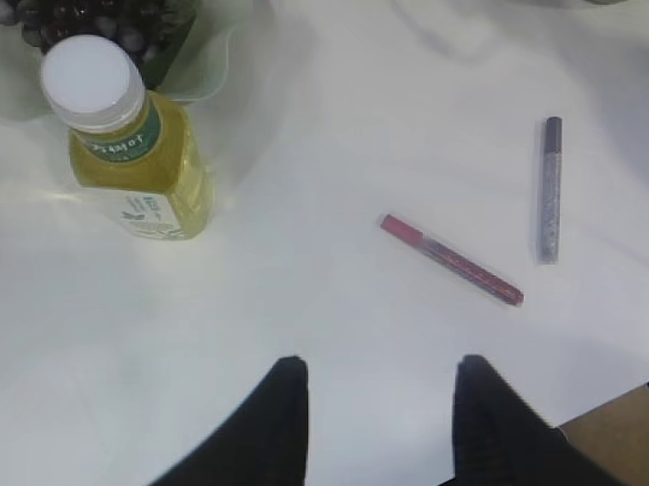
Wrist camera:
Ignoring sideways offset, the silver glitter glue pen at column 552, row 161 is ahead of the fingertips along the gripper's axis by 40.4 centimeters.
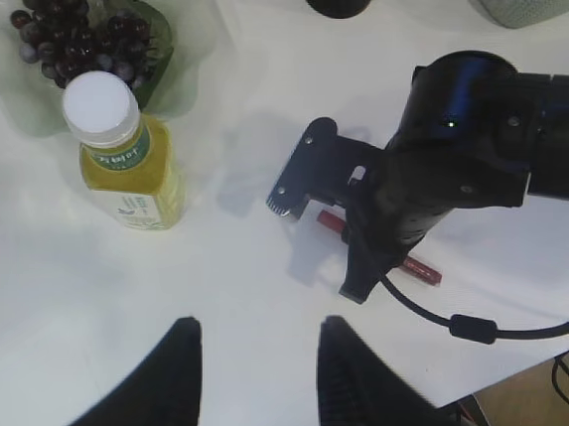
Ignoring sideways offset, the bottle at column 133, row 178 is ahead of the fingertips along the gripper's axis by 22.2 centimeters.
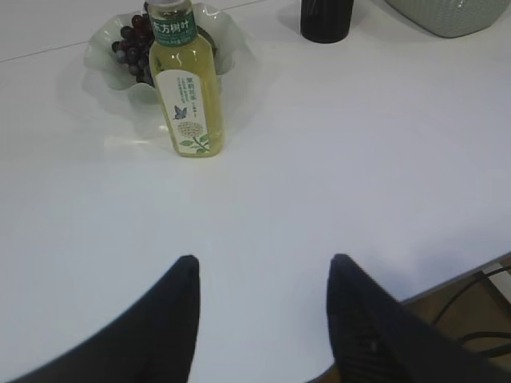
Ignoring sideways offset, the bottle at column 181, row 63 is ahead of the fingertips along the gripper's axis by 29.5 centimeters.
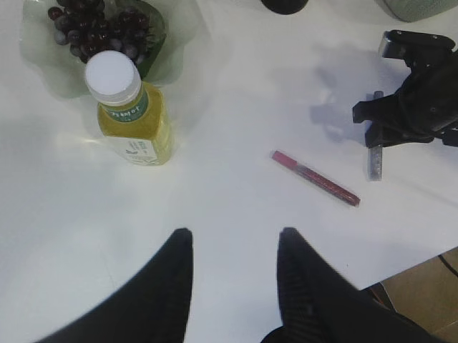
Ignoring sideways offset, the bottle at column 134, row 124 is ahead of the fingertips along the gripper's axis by 22.0 centimeters.
